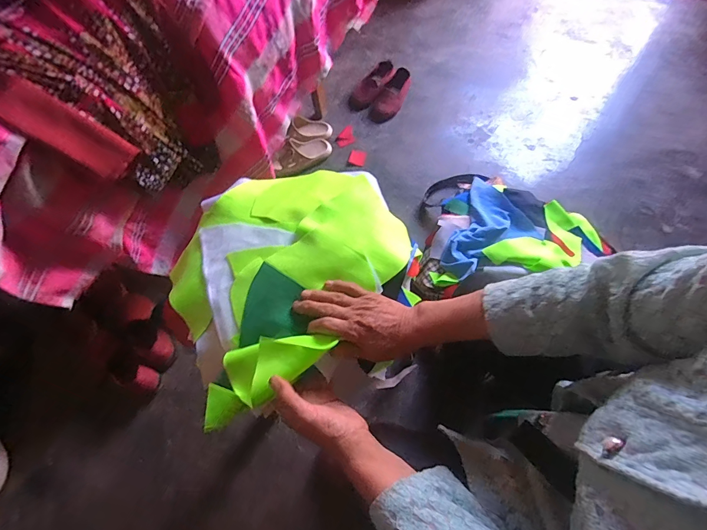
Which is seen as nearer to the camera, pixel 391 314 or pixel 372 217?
pixel 391 314

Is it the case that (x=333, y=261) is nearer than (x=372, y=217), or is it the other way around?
(x=333, y=261)

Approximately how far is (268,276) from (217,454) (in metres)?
0.569

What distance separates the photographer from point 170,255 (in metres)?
0.787

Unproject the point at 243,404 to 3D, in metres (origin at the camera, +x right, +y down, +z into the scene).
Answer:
(-0.130, 0.164, 0.430)

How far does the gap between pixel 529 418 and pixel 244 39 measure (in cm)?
76.8

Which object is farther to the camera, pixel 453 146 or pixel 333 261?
pixel 453 146

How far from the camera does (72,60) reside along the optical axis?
1.766 feet

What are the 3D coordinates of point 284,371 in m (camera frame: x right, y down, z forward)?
(-0.077, 0.118, 0.404)

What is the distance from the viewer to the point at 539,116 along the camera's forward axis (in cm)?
130.9

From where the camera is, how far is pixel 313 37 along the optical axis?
817mm

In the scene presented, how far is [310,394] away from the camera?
0.448 meters

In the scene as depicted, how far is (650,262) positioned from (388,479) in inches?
12.72

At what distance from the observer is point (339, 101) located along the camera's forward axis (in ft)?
4.582

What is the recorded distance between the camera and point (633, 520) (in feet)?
0.772

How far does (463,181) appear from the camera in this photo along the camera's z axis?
1142mm

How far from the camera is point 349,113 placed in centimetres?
131.7

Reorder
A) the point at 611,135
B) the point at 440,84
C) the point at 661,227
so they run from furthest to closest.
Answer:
the point at 440,84
the point at 611,135
the point at 661,227

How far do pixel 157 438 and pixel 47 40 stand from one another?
0.793 m

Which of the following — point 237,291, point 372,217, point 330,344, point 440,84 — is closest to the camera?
point 330,344

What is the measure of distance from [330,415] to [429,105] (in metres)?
1.274

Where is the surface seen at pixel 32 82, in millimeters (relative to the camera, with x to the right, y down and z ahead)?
(-442, -251, 503)

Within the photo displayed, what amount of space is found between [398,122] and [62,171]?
1.059 meters
